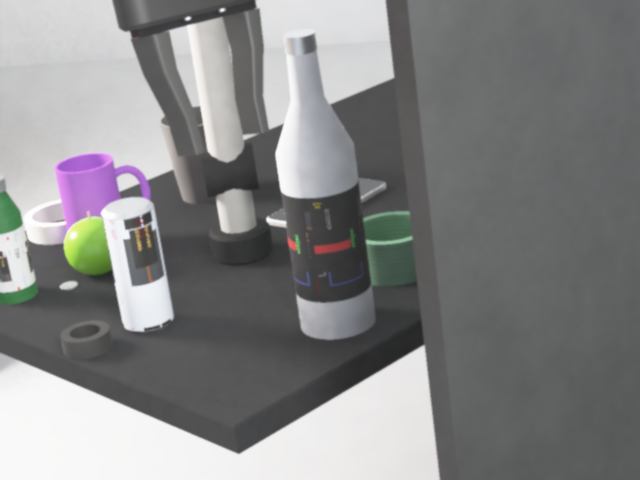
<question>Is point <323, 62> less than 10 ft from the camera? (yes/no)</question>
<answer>No.</answer>
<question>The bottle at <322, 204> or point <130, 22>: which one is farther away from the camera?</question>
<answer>bottle at <322, 204></answer>
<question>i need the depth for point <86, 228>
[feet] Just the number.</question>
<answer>6</answer>
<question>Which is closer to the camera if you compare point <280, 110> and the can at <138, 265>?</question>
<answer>can at <138, 265></answer>
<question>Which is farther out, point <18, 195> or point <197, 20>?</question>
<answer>point <18, 195></answer>
